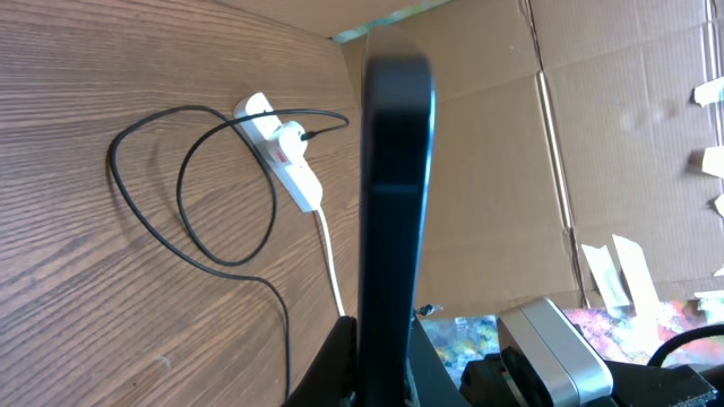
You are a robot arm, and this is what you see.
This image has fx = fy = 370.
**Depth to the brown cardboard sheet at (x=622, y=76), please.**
802 mm

